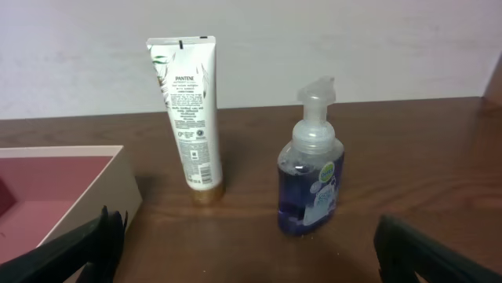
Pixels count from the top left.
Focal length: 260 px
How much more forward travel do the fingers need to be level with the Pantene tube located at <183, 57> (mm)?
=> approx. 202 mm
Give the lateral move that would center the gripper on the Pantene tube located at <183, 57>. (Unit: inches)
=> left by 2.7 in
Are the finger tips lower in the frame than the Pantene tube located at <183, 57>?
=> yes
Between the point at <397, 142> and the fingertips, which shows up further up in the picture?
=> the point at <397, 142>
